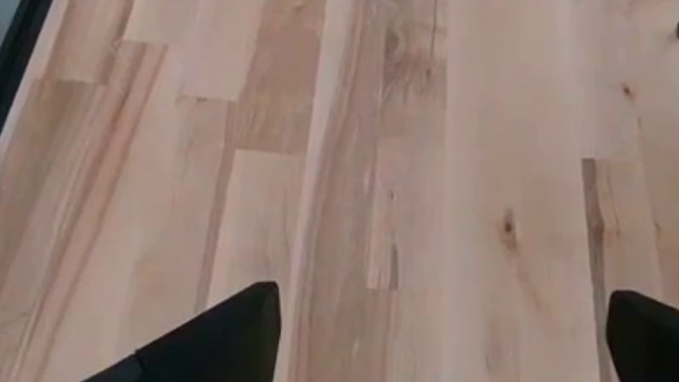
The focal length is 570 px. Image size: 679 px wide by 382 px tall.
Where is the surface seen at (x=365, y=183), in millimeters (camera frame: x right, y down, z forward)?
(17, -5, 355)

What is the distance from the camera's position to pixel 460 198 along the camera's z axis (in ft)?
1.15

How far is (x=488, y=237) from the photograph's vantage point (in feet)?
1.11

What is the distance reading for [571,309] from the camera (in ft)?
1.05

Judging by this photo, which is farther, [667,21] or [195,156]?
[667,21]

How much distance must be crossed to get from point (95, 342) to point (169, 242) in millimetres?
65

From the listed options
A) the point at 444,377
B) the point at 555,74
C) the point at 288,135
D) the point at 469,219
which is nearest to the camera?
the point at 444,377

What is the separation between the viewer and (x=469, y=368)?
0.31 metres

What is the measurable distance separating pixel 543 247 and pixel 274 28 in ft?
0.77

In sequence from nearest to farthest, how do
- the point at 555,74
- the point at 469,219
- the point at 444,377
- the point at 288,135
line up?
1. the point at 444,377
2. the point at 469,219
3. the point at 288,135
4. the point at 555,74

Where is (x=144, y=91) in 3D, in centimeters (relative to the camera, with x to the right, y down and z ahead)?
(-12.4, -6.3, 38.3)

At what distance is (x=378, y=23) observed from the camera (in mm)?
410

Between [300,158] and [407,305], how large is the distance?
114 mm

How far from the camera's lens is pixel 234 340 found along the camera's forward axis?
0.08 m

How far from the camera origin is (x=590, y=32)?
0.41 m

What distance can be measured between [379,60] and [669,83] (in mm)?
210

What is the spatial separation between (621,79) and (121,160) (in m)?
0.34

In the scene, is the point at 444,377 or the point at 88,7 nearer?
the point at 444,377

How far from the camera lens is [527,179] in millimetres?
357

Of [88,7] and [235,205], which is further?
[88,7]

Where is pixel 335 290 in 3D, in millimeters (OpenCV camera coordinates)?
(-1, 57, 325)

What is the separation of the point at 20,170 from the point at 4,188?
0.01m

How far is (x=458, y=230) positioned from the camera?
0.34 m
